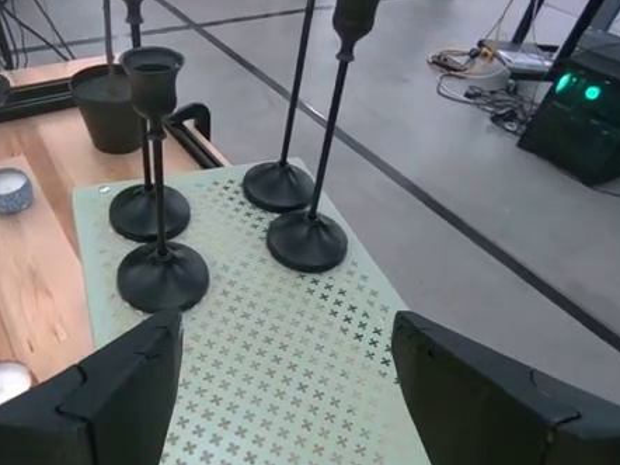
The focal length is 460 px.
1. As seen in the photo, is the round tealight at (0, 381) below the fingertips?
yes
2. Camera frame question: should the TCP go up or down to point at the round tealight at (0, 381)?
down
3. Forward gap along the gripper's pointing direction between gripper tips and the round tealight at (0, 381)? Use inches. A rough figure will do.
about 10 inches
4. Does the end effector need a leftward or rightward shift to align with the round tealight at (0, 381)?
left
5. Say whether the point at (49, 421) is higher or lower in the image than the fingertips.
lower
